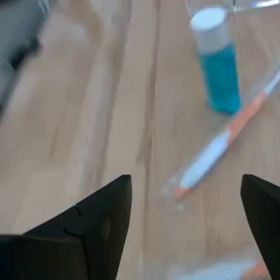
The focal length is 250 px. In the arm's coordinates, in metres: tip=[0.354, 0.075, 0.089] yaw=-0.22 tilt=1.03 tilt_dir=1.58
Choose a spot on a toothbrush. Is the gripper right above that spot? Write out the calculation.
Toothbrush: at (239, 128)
Where the gripper would land: (221, 236)
Gap right in the picture ≈ 0.027 m
Gap up in the picture ≈ 0.080 m
Picture right, in the arm's axes = (cos(yaw), sin(yaw)) = (cos(-0.22), sin(-0.22)) = (0.976, -0.218)
Picture up, in the arm's axes = (-sin(yaw), cos(yaw)) = (0.218, 0.976)
Move = gap right * picture right + gap up * picture up = 0.027 * (0.976, -0.218) + 0.080 * (0.218, 0.976) = (0.044, 0.072) m
Target = tip + move = (0.354, 0.075) + (0.044, 0.072) = (0.398, 0.147) m
Length of the move = sqrt(0.044^2 + 0.072^2) = 0.084 m
Lined up (within 0.02 m)? 0.084 >= 0.02, so no
